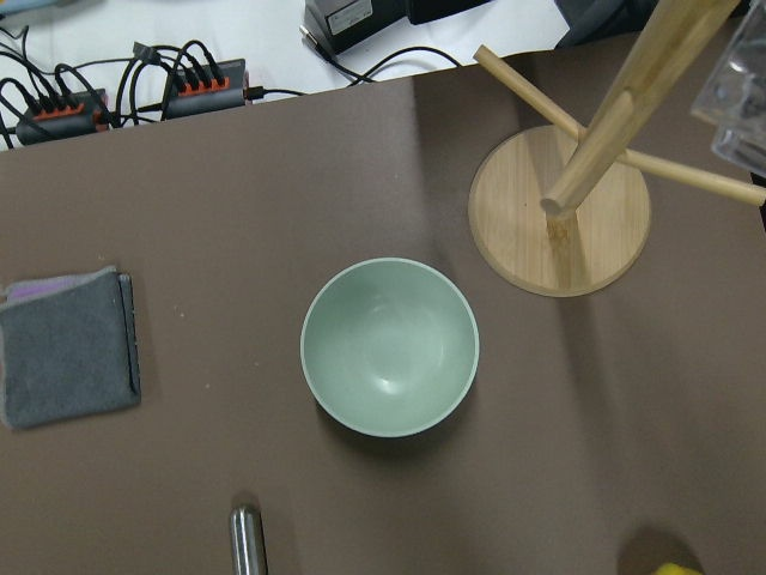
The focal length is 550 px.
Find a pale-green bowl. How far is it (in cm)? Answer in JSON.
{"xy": [389, 338], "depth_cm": 46.2}
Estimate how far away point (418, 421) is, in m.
0.412
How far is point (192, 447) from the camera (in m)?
0.471
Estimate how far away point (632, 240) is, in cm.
45.2
